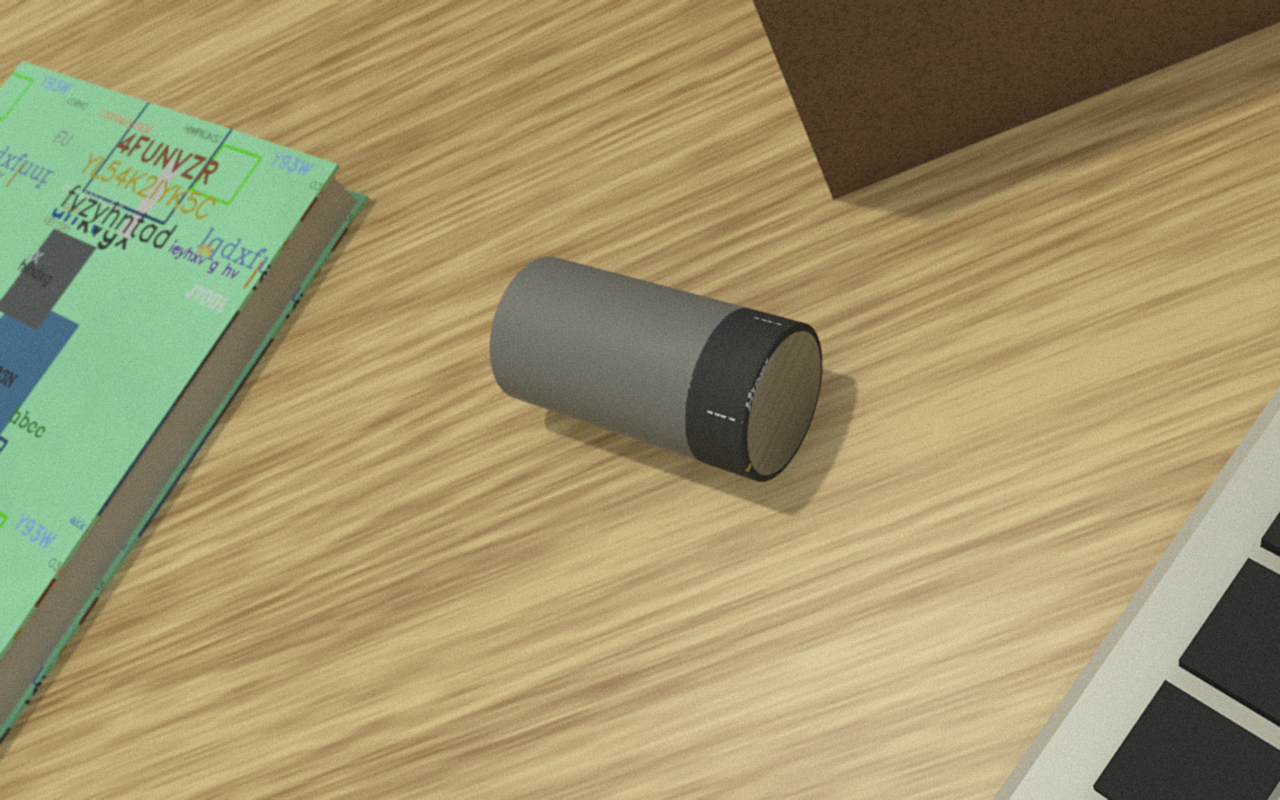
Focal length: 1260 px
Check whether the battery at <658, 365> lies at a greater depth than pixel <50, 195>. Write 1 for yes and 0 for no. 0
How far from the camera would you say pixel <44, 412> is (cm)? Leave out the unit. 26.0
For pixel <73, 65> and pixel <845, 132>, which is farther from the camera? pixel <73, 65>
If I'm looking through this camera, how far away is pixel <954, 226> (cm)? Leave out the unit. 21.5
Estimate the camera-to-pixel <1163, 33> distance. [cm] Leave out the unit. 20.7
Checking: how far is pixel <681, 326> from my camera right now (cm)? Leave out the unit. 19.5
